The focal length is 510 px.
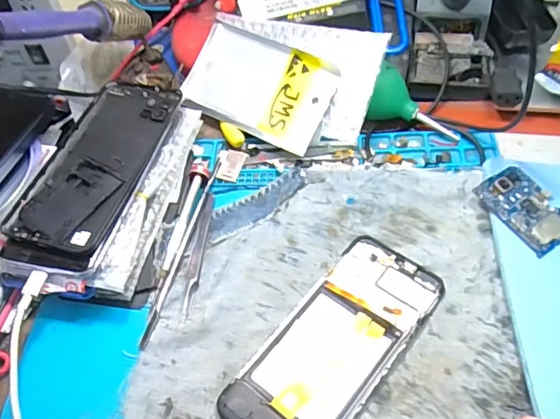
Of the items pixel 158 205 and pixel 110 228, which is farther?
pixel 158 205

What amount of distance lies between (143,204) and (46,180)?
0.073 meters

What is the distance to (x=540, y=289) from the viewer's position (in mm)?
337

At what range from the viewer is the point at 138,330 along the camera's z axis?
0.351 meters

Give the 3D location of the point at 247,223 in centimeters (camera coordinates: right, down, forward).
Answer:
(-2.5, 1.1, 39.6)

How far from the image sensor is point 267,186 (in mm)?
415

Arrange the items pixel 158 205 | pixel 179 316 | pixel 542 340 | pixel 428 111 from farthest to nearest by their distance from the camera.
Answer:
pixel 428 111
pixel 158 205
pixel 179 316
pixel 542 340

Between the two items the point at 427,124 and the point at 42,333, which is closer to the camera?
the point at 42,333

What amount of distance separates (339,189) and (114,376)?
21.4 cm

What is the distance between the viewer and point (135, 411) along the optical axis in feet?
1.045

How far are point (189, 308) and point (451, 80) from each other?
1.010ft

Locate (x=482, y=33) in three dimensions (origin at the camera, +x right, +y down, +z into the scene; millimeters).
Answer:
(190, -166, 478)

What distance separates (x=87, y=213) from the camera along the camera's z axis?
1.179 feet

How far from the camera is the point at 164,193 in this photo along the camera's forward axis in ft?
1.322

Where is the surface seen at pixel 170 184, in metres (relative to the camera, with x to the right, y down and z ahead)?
(-0.088, -0.020, 0.409)

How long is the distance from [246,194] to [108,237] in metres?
0.114

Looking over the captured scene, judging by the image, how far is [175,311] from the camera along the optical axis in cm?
35.7

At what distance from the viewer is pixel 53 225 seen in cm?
35.5

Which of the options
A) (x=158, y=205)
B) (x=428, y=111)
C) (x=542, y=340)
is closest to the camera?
(x=542, y=340)

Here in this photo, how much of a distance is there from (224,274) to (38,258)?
0.126 m

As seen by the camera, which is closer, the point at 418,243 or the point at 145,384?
the point at 145,384

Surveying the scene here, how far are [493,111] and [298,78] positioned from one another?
0.578ft

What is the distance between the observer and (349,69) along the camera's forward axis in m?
0.410
